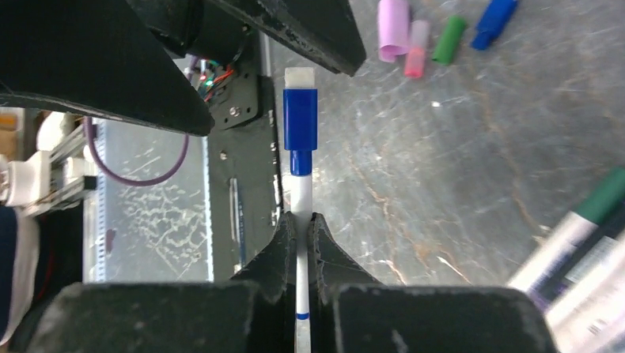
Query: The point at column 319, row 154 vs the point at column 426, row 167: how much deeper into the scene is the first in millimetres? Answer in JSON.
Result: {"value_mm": 66}
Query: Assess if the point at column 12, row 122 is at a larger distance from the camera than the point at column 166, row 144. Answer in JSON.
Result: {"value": true}
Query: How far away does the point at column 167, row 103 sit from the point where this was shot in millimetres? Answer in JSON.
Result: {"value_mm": 148}
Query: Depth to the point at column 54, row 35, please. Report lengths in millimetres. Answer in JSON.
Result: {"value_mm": 118}
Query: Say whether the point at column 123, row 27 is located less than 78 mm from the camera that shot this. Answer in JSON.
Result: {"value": false}
